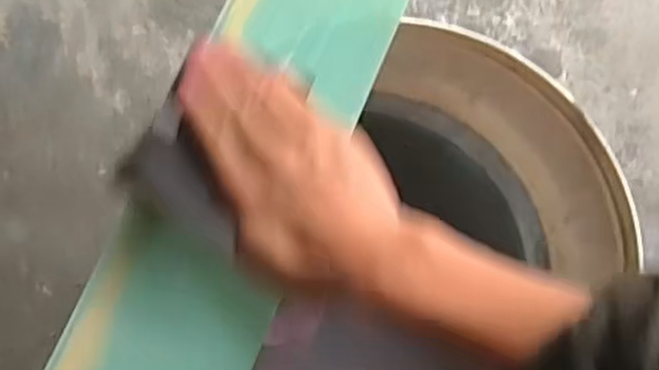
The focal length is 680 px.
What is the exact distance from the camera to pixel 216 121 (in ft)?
1.280

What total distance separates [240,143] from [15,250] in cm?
44.6

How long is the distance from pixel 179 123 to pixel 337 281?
5.42 inches

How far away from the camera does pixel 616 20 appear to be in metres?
0.890

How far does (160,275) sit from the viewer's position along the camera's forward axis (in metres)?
0.374

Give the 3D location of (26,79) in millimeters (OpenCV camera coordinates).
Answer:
(-348, -119, 763)

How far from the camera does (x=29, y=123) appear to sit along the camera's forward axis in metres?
0.753

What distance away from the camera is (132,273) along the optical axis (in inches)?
14.60

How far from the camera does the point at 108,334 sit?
0.365 m

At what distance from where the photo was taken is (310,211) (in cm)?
35.3

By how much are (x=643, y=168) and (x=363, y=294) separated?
63.5 cm

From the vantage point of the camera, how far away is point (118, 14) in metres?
0.797

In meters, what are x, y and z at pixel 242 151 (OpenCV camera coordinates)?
(-0.049, -0.018, 0.377)

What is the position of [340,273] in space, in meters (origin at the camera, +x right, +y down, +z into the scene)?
(0.004, 0.045, 0.343)

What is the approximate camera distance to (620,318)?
0.968ft
